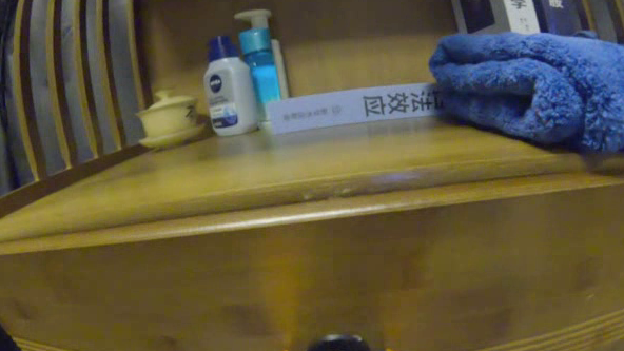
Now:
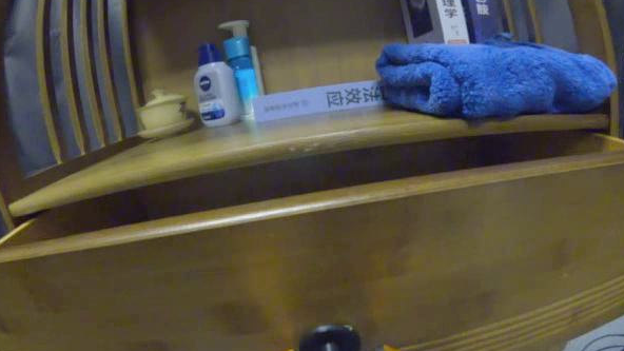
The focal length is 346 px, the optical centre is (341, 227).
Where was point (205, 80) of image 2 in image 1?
[215, 79]
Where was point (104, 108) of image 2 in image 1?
[99, 112]
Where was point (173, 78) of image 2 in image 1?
[183, 77]
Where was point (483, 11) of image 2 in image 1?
[555, 3]
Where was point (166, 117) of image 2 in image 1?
[171, 123]
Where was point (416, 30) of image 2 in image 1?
[472, 24]
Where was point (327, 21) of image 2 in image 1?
[365, 12]
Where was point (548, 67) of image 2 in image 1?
out of view
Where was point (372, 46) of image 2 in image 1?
[421, 41]
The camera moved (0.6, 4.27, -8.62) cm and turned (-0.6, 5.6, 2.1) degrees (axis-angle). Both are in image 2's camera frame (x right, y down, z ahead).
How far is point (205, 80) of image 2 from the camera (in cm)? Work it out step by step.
In image 1: (215, 79)
Lens distortion: too large to triangulate
Depth by eye ≈ 40.2 cm
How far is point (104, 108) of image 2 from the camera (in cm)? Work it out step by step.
In image 1: (99, 112)
Lens distortion: too large to triangulate
Depth by eye ≈ 36.9 cm
